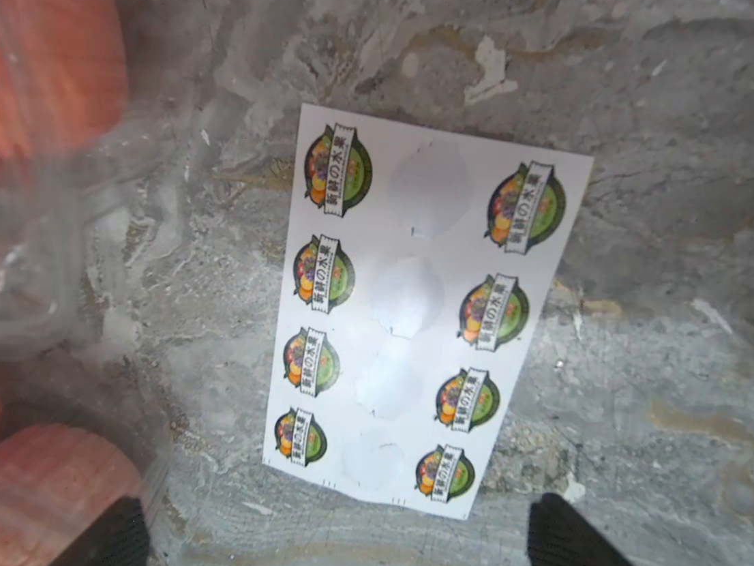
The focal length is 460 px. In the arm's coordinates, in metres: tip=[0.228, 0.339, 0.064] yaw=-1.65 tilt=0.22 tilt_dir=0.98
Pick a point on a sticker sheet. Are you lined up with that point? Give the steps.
Sticker sheet: pixel (420, 314)
Going straight down, the gripper lands at: (377, 372)
Gap right in the image: about 0.012 m
Gap up in the image: about 0.021 m
Image right, in the arm's axes = (cos(yaw), sin(yaw)) = (cos(-1.65), sin(-1.65)) = (-0.079, -0.997)
Image up, in the arm's axes = (-sin(yaw), cos(yaw)) = (0.997, -0.079)
Move = gap right * image right + gap up * image up = 0.012 * (-0.079, -0.997) + 0.021 * (0.997, -0.079) = (0.020, -0.014) m
Goal = tip + move = (0.228, 0.339) + (0.020, -0.014) = (0.248, 0.325) m
Length of the move = sqrt(0.020^2 + (-0.014)^2) = 0.024 m
Lined up (within 0.02 m)? 0.024 >= 0.02, so no
